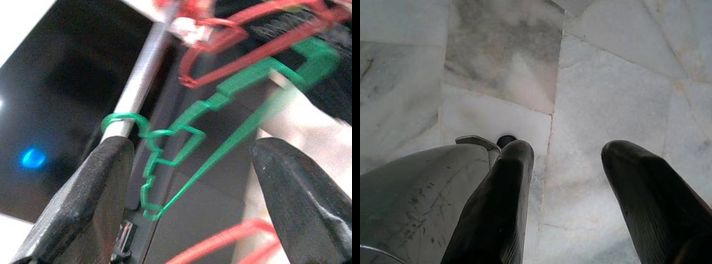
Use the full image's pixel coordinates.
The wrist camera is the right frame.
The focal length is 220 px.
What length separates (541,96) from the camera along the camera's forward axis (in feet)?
2.02

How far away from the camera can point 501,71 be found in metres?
0.61

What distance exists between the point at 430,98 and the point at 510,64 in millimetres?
239

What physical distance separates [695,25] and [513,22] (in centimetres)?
51.9

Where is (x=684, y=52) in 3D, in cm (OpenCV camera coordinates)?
(42.2, -21.9, 63.5)

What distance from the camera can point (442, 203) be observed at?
12.7 cm

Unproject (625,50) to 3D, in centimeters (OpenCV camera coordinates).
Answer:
(25.0, -22.1, 62.6)

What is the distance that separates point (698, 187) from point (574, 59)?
515 mm

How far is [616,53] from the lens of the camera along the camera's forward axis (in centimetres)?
62.5

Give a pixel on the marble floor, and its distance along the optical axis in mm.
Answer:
[619, 71], 626 mm

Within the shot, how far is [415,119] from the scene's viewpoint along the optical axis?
611 millimetres

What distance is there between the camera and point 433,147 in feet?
2.01

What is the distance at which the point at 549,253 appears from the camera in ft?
2.06

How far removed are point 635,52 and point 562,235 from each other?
1.825 feet

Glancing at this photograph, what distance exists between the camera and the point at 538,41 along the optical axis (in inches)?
24.15
